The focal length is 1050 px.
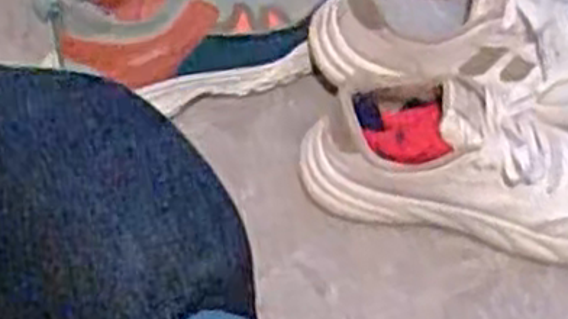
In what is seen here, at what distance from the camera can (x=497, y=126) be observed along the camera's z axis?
0.689 m

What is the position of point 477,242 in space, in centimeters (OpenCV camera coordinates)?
(13.5, 5.8, 73.4)

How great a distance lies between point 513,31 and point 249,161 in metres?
0.222

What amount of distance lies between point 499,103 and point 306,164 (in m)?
0.144

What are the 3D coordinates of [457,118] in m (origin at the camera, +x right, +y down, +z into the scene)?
(0.112, -0.027, 0.676)

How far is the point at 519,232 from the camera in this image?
2.359ft

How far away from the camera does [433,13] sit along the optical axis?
2.608 feet

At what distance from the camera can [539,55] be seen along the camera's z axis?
29.63 inches

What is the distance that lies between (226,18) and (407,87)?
140 millimetres

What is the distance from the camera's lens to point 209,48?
0.771 metres

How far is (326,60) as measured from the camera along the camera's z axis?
2.401ft

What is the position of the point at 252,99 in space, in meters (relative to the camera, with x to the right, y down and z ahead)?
(-0.024, -0.047, 0.819)

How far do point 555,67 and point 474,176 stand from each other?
127 millimetres

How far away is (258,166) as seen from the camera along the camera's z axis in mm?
811

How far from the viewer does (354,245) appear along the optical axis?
2.469 ft

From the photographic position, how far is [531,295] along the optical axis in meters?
0.721
